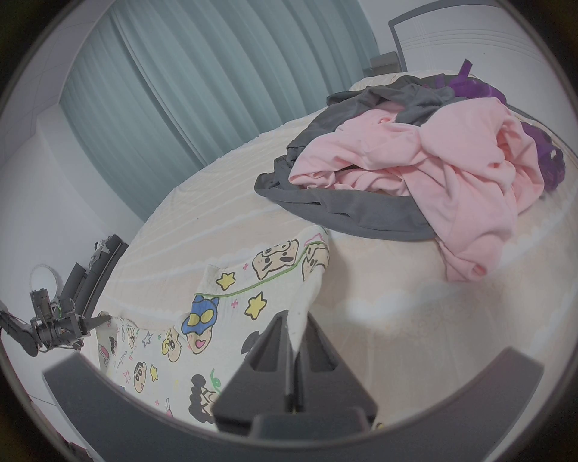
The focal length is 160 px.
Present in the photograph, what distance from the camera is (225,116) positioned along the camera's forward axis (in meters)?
1.02

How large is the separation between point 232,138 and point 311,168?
1.31 meters

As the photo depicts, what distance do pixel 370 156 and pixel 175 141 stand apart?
167.0cm

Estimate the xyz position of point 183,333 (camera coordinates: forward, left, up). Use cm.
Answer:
(11.1, 9.7, -9.6)

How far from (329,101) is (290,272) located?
312mm

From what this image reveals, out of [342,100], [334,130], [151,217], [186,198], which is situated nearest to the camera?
[334,130]

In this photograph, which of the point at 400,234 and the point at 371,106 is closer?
the point at 400,234

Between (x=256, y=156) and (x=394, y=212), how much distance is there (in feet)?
1.61

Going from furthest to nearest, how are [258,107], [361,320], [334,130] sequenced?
[258,107]
[334,130]
[361,320]

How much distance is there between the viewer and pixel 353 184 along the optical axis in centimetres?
16.0

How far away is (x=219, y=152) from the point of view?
122.7 centimetres

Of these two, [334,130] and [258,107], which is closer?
[334,130]

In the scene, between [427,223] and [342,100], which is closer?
[427,223]

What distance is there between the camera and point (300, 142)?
0.26 metres

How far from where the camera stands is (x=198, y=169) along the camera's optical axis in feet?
4.35

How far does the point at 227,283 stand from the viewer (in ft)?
0.48

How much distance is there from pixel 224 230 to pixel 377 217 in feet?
0.72

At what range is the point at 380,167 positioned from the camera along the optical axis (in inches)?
5.05

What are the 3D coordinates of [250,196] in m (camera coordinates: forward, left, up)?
(0.285, 0.071, 0.065)

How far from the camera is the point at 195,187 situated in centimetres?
64.0

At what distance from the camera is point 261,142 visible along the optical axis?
65.1cm

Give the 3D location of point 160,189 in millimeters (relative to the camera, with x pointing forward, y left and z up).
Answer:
(1429, 1467, 472)

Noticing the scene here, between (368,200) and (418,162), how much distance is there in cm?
5.7
